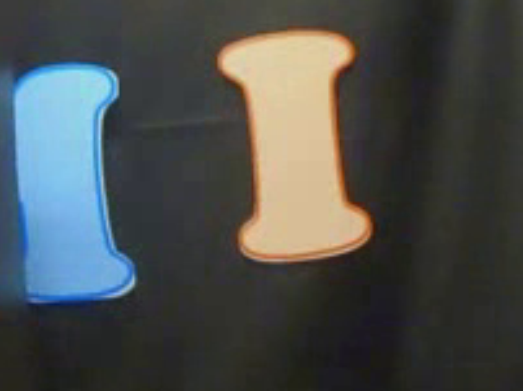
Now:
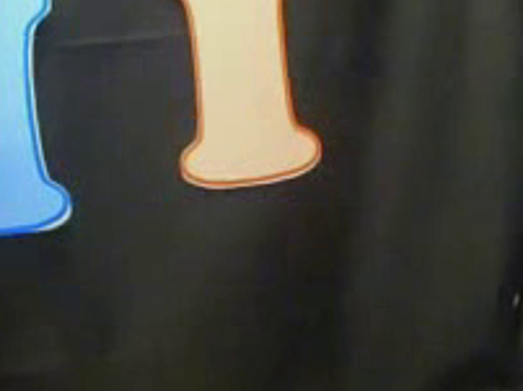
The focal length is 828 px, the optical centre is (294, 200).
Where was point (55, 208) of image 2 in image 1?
[120, 277]
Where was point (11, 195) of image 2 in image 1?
[78, 265]
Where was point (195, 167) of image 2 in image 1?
[253, 241]
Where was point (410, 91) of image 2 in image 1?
[457, 170]
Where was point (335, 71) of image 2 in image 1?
[385, 151]
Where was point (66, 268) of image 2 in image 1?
[129, 332]
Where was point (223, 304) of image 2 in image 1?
[280, 367]
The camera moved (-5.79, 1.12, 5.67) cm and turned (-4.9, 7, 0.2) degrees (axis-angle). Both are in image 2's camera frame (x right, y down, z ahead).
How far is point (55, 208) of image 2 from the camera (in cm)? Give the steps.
Match in image 1: (120, 277)
Lens distortion: too large to triangulate
Depth by eye ≈ 86.8 cm
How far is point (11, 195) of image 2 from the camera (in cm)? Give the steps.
Match in image 1: (78, 265)
Lens distortion: too large to triangulate
Depth by eye ≈ 84.9 cm
